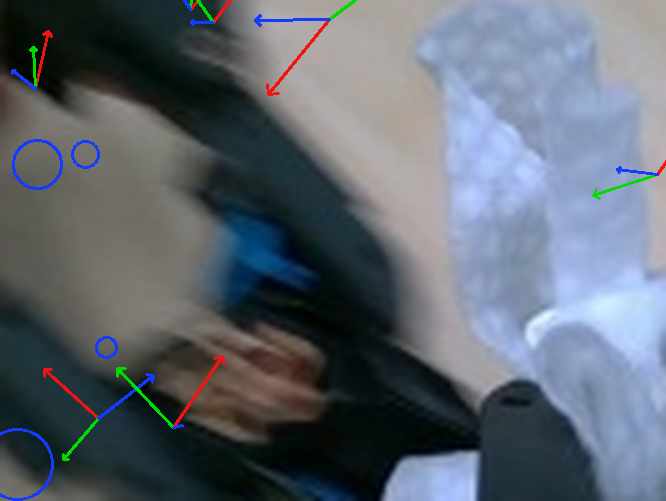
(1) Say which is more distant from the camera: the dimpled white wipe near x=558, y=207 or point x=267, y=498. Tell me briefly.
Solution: Farther: point x=267, y=498
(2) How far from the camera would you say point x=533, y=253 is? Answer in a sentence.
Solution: The depth is 9.5 centimetres.
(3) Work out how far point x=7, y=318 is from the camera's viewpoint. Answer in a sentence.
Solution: That's 14.0 centimetres.
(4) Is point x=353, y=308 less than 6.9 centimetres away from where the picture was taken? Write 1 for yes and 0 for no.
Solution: 0
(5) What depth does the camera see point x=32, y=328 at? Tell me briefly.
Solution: Approximately 14.0 centimetres.
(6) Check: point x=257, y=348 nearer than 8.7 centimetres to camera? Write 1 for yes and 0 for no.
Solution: 0
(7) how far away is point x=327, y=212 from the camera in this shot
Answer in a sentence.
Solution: That's 15.1 centimetres.
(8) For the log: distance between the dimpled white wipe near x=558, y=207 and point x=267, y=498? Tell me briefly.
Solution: approx 6.6 centimetres
